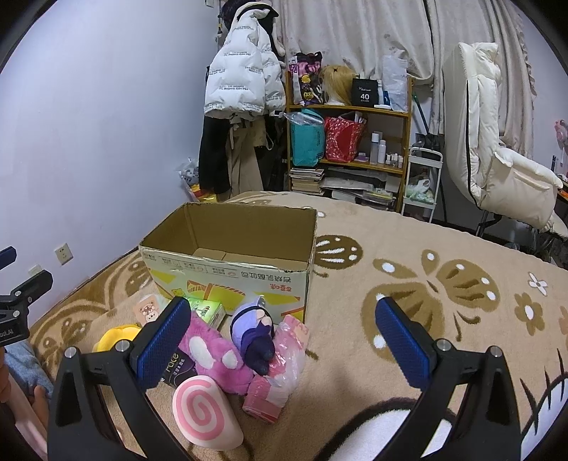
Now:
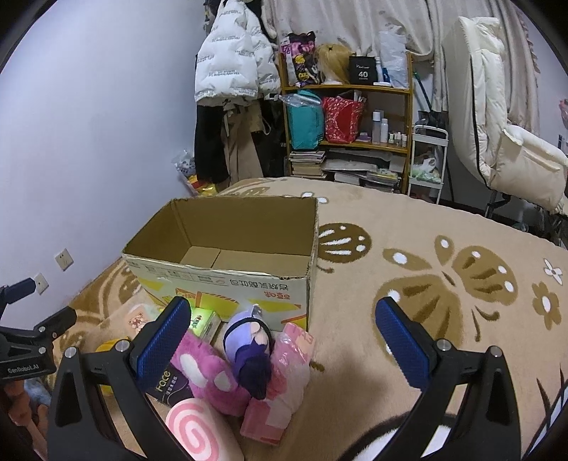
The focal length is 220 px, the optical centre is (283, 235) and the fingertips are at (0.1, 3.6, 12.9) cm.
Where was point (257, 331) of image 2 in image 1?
[262, 316]
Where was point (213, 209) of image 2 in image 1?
[223, 214]
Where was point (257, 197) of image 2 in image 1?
[264, 206]
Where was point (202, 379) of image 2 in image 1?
[210, 359]
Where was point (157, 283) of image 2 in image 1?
[169, 276]
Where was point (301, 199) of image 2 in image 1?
[302, 210]
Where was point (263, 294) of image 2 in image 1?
[269, 286]
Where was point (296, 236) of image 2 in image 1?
[296, 242]
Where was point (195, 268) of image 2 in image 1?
[211, 260]
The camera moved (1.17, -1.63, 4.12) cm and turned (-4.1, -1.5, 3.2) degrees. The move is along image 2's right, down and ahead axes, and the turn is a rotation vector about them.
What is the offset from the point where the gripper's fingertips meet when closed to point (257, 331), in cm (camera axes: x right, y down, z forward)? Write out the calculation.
Same point in image 1: (262, 316)
Lens distortion: small
With the camera's turn undone = (262, 316) rotated by (4.1, 1.5, -3.2) degrees = (272, 299)
Shift in y = 299 − 331 = -32 px
Pixels from centre = 299 − 235 = 64 px
Depth = (focal length × move down − pixels from centre × move ahead) ÷ shift = (220 × (-1.63) − 64 × 4.12) ÷ (-32) = (-358.6 − 263.68) ÷ (-32) = -622.28 ÷ (-32) = 19.4 cm
Right of the camera ≈ -2.4 cm
Down from the camera ≈ 9.2 cm
Offset = (right, down, depth) − fingertips = (-2.4, 9.2, 19.4) − (0.1, 3.6, 12.9) = (-2.5, 5.6, 6.5) cm
Between the fingers? no
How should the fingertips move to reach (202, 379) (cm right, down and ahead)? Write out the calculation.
Same point in image 1: (210, 359)
Lens distortion: too large to triangulate
Estimated depth ≈ 16.8 cm
Right of the camera ≈ -7.8 cm
Down from the camera ≈ 14.0 cm
Offset = (right, down, depth) − fingertips = (-7.8, 14.0, 16.8) − (0.1, 3.6, 12.9) = (-7.9, 10.4, 3.9) cm
Between the fingers? no
